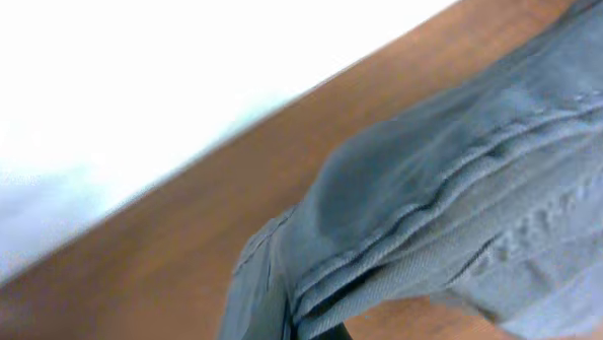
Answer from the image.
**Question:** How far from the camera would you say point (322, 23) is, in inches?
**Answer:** The camera is separated from point (322, 23) by 19.8 in.

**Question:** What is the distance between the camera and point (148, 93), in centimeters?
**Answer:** The camera sees point (148, 93) at a depth of 45.6 cm.

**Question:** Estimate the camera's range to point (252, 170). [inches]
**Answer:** Point (252, 170) has a depth from the camera of 21.5 in.

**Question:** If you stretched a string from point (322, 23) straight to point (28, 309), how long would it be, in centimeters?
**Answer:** The actual distance between point (322, 23) and point (28, 309) is close to 67.5 cm.

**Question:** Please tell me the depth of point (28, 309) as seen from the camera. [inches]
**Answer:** From the lens, point (28, 309) is about 21.5 in away.

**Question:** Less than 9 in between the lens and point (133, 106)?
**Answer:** no

